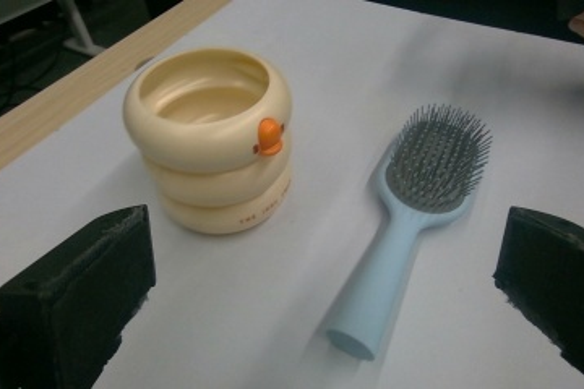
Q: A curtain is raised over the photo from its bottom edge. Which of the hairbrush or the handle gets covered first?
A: the handle
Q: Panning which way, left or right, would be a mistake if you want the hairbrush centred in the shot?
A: left
